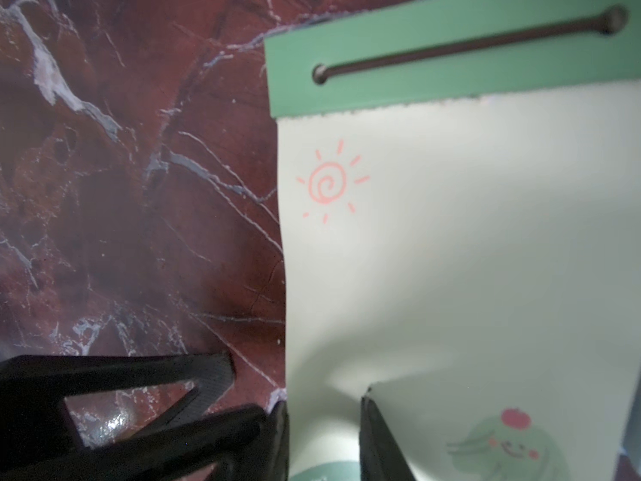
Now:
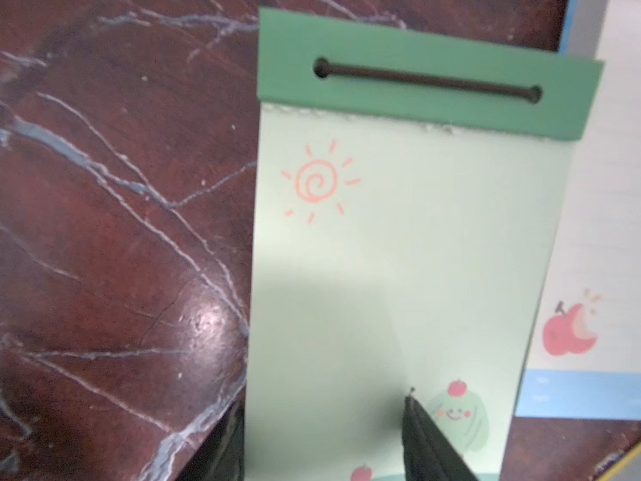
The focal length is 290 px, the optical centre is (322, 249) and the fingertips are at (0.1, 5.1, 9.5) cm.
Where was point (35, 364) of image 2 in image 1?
[195, 321]
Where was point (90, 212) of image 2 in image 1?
[213, 212]
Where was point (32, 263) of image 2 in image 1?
[187, 251]
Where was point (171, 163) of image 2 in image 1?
[256, 166]
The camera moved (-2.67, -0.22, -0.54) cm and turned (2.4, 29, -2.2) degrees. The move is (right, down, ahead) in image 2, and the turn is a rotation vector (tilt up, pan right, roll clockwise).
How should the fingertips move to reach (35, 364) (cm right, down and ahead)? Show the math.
In image 1: (195, 321)
Lens distortion: small
Corrected for the turn = (195, 321) rotated by (-2.4, -29, 2.2) degrees = (-68, 364)
Disparity in x = -68 − 35 = -103 px
Pixels from centre = -68 − 322 = -390 px
Depth = (focal length × move right − pixels from centre × move ahead) / disparity = (290 × (-2.67) − (-390) × (-0.54)) / (-103) = (-774.3 − 210.6) / (-103) = -984.9 / (-103) = 9.6 cm
Right of the camera ≈ -9.5 cm
Down from the camera ≈ 3.6 cm
Offset = (right, down, depth) − fingertips = (-9.5, 3.6, 9.6) − (0.1, 5.1, 9.5) = (-9.6, -1.5, 0.1) cm
Would closing now pinch that exact spot? no
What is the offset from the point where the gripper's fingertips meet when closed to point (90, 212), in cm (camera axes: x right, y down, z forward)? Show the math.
In image 1: (213, 212)
Lens distortion: small
Corrected for the turn = (213, 212) rotated by (-2.4, -29, 2.2) degrees = (-15, 201)
Disparity in x = -15 − 90 = -105 px
Pixels from centre = -15 − 322 = -337 px
Depth = (focal length × move right − pixels from centre × move ahead) / disparity = (290 × (-2.67) − (-337) × (-0.54)) / (-105) = (-774.3 − 181.98) / (-105) = -956.28 / (-105) = 9.1 cm
Right of the camera = (x − centre x) × depth / focal length = (90 − 322) × 9.1 / 290 = -7.3 cm
Down from the camera = (y − centre y) × depth / focal length = (212 − 249) × 9.1 / 290 = -1.2 cm
Offset = (right, down, depth) − fingertips = (-7.3, -1.2, 9.1) − (0.1, 5.1, 9.5) = (-7.4, -6.3, -0.4) cm
Would closing now pinch that exact spot? no
